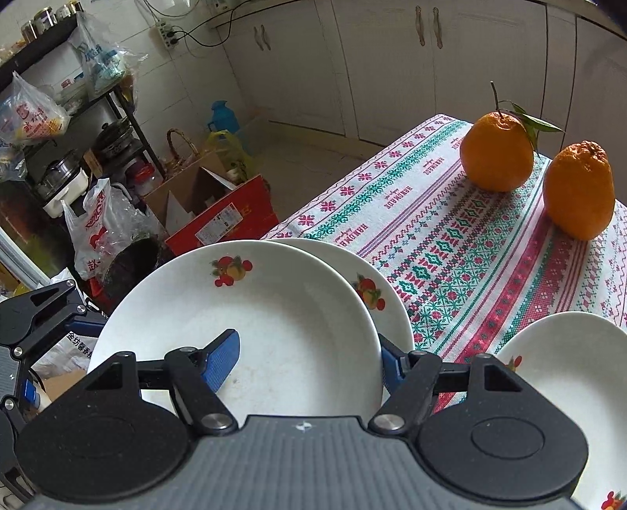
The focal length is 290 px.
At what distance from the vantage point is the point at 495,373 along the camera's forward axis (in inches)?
2.94

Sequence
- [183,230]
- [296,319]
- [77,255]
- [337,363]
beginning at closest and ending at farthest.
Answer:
1. [337,363]
2. [296,319]
3. [183,230]
4. [77,255]

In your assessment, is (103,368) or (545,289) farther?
(545,289)

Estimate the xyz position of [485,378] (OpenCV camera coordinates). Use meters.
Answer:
(0.059, 0.035, 0.076)

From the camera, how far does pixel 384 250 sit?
0.773ft

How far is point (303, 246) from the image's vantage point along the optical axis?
0.204 m

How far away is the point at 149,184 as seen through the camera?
119.2 centimetres

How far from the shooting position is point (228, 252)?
17.7 cm

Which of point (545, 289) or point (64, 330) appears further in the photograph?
point (545, 289)

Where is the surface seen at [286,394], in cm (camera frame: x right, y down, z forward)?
(-0.9, 6.5, 14.2)

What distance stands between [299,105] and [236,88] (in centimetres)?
50.6

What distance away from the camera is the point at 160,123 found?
1321mm

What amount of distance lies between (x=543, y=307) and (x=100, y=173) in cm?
143.5

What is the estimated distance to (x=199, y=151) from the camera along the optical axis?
1.157 meters

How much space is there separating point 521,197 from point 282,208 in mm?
1044

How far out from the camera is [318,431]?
0.180 ft

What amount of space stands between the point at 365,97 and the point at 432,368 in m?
1.192

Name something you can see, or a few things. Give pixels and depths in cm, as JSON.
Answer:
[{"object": "patterned tablecloth", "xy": [463, 251], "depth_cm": 21.6}]
